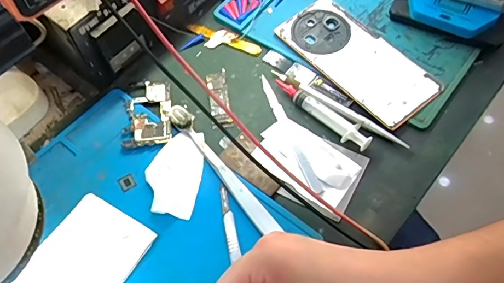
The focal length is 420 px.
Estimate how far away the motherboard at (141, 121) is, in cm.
39.7
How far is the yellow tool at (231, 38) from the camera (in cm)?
43.8
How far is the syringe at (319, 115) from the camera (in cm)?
38.5
